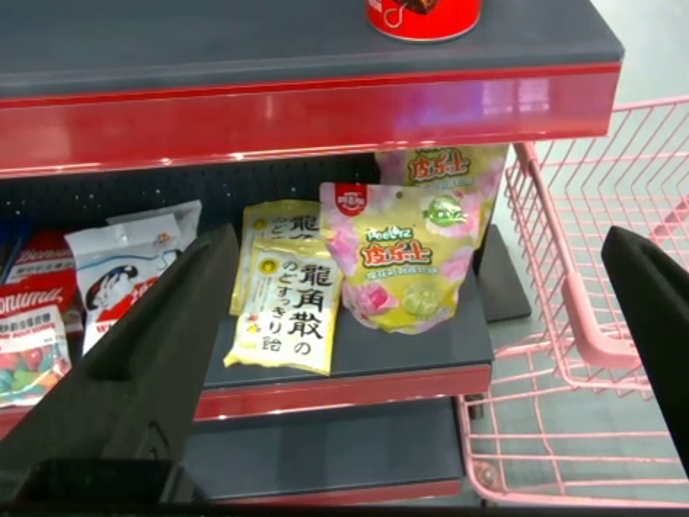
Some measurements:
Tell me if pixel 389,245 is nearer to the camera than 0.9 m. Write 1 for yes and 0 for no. 1
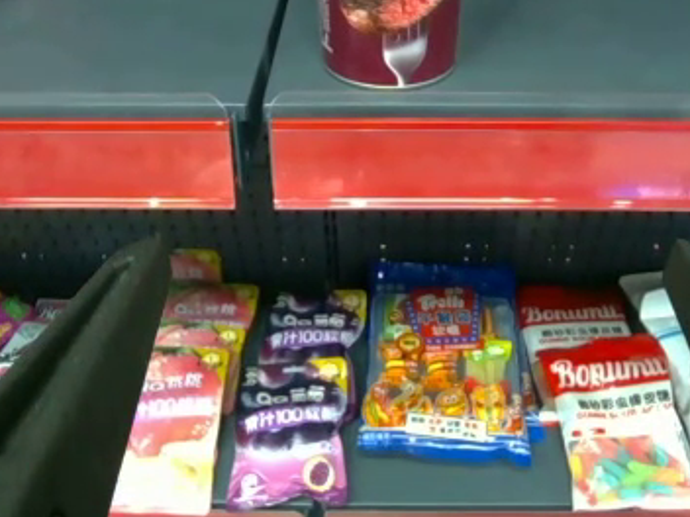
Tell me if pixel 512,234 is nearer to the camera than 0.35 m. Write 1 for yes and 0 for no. 0
